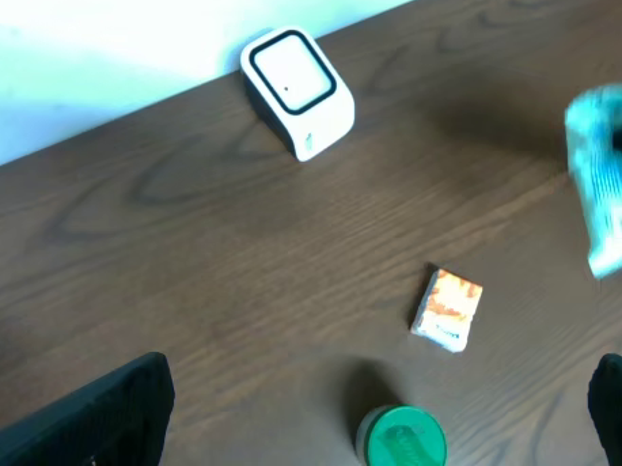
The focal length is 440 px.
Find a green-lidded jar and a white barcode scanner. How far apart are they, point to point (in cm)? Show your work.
Green-lidded jar: at (399, 434), depth ≈ 35.8 cm
White barcode scanner: at (298, 91), depth ≈ 48.0 cm
Gap across the image ≈ 33.1 cm
Depth gap = 48.0 − 35.8 = 12.2 cm
Total distance = √(gap across the image² + depth gap²) = √(33.1² + 12.2²) = 35.3 cm
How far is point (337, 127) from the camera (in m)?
0.520
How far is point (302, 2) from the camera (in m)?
0.532
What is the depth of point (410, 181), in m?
0.542
